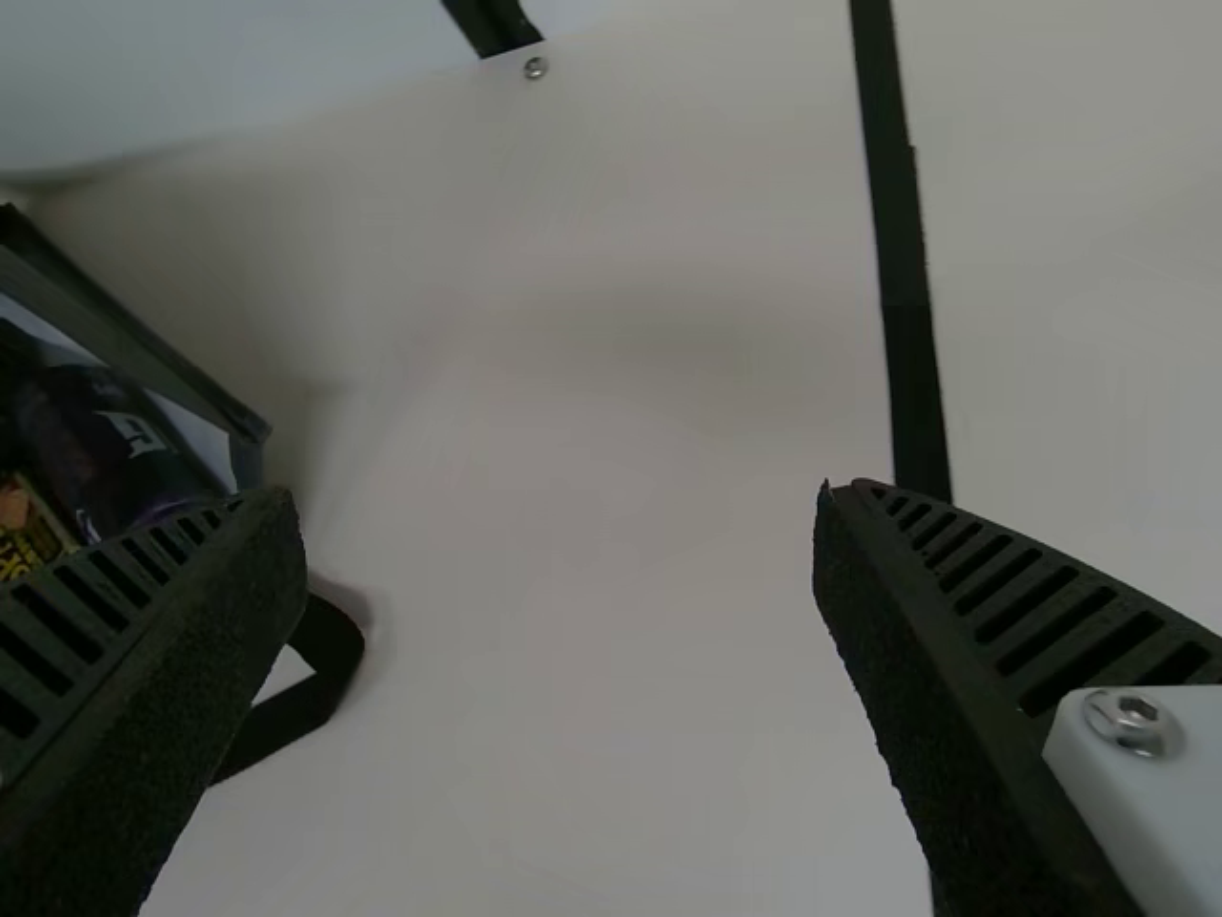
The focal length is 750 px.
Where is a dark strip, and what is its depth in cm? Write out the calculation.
Location: (919, 434)
Edges: (876, 253), (924, 248)
Size in the image = √((924 - 876)² + (253 - 248)²) = 48 px
True size ≈ 1.8 cm
Distance = focal length · true size / size in the image = 750 · 1.8 / 48 = 28.1 cm
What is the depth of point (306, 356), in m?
0.40
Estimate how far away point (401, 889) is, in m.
0.31
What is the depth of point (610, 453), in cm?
32.3
